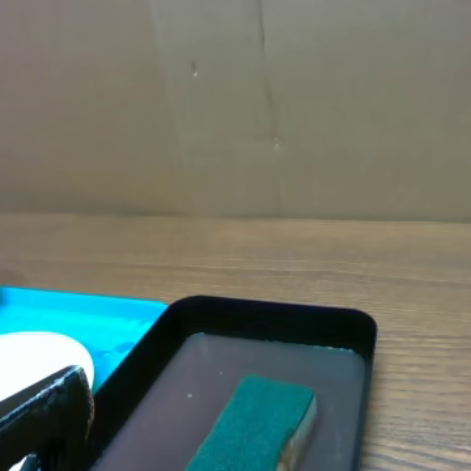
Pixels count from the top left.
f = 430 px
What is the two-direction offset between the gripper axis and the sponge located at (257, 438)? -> 2.3 cm left and 15.7 cm down
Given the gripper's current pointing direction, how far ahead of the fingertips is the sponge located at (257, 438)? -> 11.7 cm
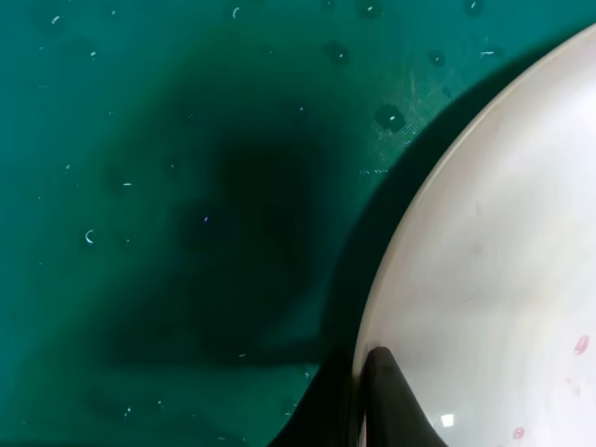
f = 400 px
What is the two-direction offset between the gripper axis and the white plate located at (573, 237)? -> 5.4 cm right and 2.5 cm up
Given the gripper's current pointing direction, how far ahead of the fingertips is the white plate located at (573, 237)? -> 1.8 cm
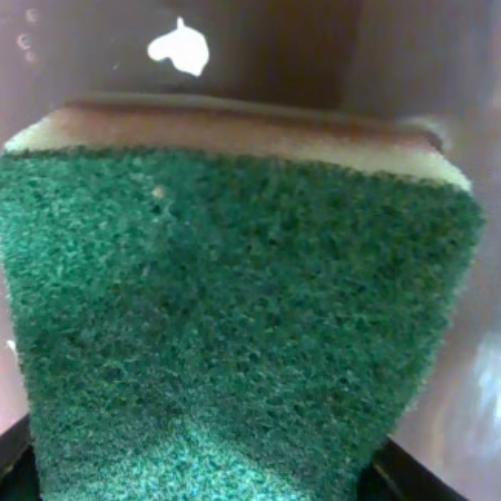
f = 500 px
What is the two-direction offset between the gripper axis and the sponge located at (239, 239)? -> 0.6 cm right and 4.8 cm up
